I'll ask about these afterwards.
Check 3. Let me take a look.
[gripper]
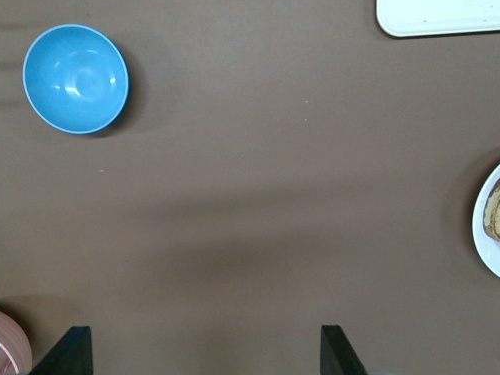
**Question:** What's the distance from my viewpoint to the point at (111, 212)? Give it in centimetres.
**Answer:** 57.1 centimeters

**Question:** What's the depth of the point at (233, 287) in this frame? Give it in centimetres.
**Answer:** 60.0 centimeters

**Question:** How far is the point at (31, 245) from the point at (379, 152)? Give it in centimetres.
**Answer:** 54.0 centimeters

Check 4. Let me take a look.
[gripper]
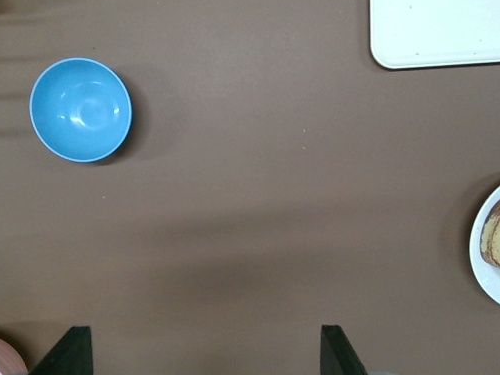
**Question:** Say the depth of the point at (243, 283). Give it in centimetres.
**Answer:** 59.3 centimeters

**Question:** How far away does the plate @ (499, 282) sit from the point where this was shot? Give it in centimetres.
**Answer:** 57.9 centimeters

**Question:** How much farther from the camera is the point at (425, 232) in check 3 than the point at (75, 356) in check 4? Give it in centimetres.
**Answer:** 45.7 centimeters

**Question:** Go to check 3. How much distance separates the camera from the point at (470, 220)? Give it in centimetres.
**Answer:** 58.8 centimeters

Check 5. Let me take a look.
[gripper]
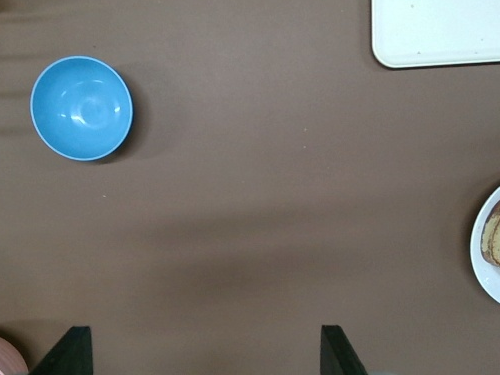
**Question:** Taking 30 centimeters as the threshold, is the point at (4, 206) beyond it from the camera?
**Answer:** yes

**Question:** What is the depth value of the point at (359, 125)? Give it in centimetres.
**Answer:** 56.1 centimeters

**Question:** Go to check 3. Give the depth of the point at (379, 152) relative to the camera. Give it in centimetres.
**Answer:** 56.3 centimeters

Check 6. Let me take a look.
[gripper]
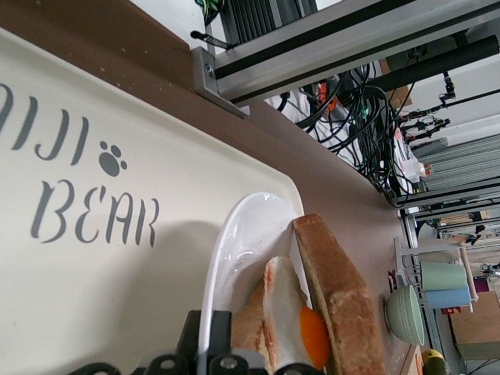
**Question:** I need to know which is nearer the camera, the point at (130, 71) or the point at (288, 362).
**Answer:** the point at (288, 362)

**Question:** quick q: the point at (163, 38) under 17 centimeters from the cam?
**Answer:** no

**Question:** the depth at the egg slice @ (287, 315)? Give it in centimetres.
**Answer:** 18.6 centimeters

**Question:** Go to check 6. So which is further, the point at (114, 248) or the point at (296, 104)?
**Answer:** the point at (296, 104)

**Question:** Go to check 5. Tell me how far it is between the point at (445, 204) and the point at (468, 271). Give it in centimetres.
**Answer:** 11.3 centimeters

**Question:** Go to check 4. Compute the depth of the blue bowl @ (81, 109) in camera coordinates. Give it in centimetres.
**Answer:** 53.6 centimeters

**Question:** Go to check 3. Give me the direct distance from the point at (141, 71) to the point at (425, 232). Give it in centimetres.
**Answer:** 47.6 centimeters

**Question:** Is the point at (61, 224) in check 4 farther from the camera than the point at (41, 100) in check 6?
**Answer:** yes

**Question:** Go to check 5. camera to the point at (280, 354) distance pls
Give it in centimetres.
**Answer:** 61.3 centimeters

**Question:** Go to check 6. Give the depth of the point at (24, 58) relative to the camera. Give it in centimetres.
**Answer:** 17.3 centimeters

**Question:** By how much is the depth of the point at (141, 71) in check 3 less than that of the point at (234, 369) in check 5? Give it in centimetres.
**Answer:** 8.5 centimeters

